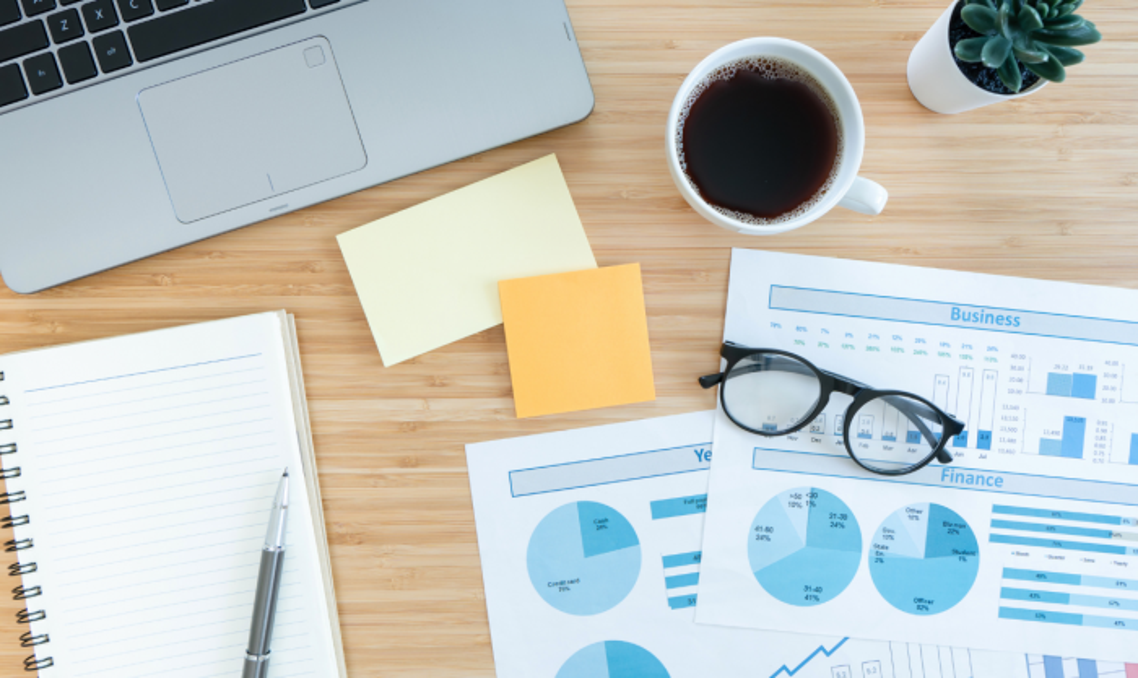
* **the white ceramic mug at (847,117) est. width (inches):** 3.6
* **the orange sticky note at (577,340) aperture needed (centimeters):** 7.4
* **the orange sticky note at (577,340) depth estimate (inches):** 15.8
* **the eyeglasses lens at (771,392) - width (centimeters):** 5.2
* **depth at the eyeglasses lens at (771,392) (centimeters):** 40.6
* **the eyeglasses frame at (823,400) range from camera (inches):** 15.7
